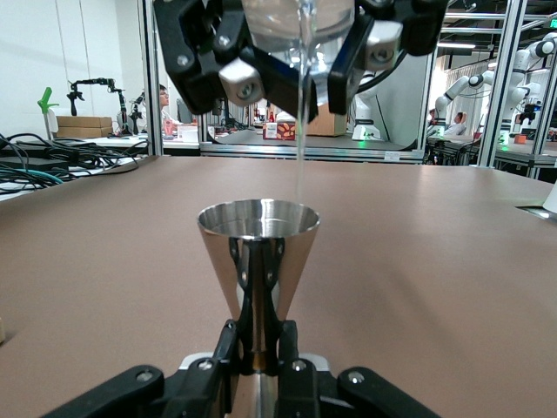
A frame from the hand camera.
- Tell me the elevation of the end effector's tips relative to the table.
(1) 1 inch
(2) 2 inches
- 2
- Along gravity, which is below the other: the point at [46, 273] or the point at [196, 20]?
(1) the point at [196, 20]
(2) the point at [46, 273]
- 2
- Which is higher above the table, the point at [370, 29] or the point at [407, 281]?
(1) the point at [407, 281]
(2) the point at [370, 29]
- 2
